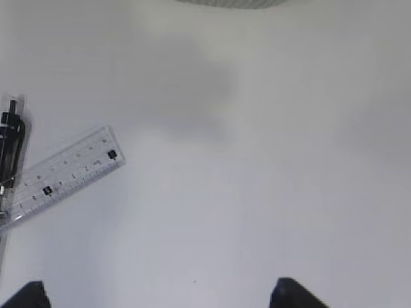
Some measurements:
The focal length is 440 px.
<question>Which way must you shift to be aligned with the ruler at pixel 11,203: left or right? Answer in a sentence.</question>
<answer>To line up with the ruler at pixel 11,203, the gripper must shift left.</answer>
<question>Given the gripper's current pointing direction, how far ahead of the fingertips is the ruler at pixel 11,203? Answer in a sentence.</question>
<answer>For the fingertips to be even with the ruler at pixel 11,203, the arm must advance 17.5 cm.</answer>
